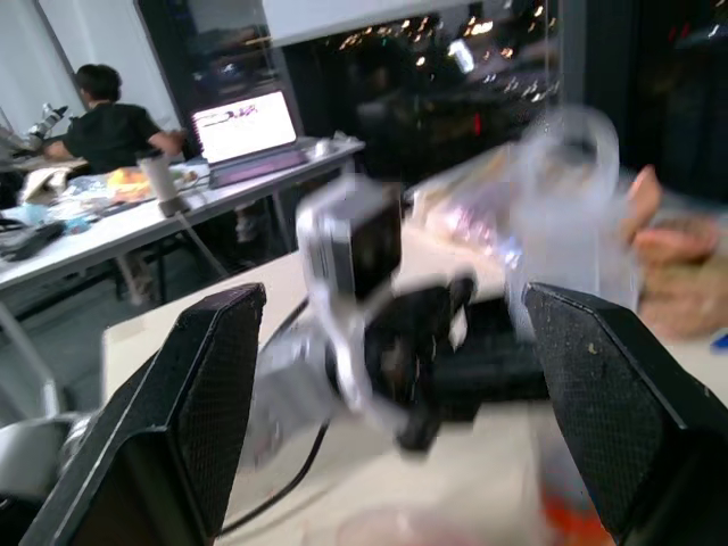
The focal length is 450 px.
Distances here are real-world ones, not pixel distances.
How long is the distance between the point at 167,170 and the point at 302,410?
4.309 feet

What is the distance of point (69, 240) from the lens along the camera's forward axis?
4.143ft

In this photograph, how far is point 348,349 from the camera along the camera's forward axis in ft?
0.612

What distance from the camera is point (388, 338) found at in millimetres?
188

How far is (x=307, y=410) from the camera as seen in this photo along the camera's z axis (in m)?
0.237

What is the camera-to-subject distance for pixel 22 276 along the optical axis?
1.106 meters

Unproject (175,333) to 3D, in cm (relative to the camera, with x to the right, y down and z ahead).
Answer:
(-3.0, 1.0, 7.3)

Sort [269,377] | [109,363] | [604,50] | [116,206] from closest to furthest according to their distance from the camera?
[269,377]
[109,363]
[604,50]
[116,206]

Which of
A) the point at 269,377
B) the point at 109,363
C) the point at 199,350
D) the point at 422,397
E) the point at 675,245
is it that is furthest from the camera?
the point at 109,363

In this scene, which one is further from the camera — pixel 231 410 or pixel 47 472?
pixel 47 472

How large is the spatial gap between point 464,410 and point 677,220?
0.504 m

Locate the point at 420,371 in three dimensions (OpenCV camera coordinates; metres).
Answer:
(0.026, 0.042, 0.187)

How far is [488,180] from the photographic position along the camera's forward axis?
2.341 ft

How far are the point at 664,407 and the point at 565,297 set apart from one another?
3.0cm

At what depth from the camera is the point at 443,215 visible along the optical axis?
664 mm

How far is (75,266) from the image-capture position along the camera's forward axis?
1163mm

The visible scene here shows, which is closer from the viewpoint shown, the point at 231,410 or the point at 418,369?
the point at 231,410

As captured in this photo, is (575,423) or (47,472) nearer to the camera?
(575,423)

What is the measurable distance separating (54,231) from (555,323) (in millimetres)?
1551

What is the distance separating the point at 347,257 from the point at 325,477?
10.06 inches

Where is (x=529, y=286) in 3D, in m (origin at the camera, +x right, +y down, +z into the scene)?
(0.040, 0.004, 0.104)

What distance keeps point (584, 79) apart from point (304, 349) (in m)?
1.033

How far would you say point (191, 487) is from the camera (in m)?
0.062
